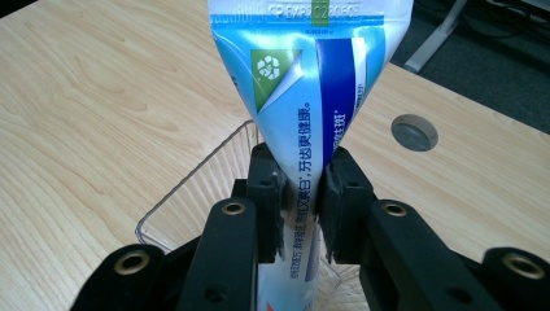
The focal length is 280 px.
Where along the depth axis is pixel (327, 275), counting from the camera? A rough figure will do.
Around 229 mm.
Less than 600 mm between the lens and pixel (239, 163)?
yes
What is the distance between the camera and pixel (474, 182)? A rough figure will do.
274 mm from the camera.
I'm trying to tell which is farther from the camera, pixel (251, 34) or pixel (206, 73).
The more distant is pixel (206, 73).
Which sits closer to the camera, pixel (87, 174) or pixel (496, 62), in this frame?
Pixel (87, 174) is in front.
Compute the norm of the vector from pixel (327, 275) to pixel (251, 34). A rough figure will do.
It comes to 209 mm.
